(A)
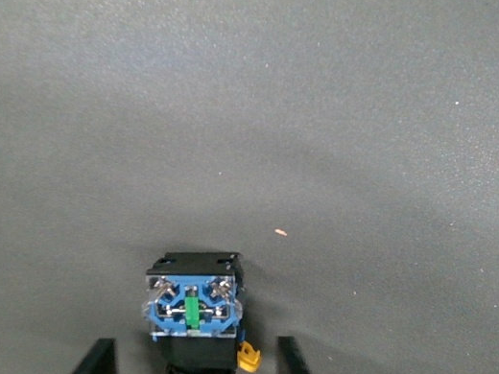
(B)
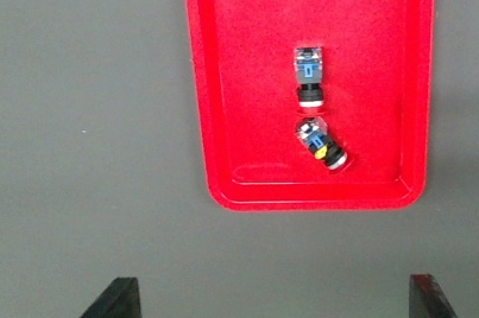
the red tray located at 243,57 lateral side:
left
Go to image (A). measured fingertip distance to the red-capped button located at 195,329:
1.6 in
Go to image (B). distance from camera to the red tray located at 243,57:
21.3 in
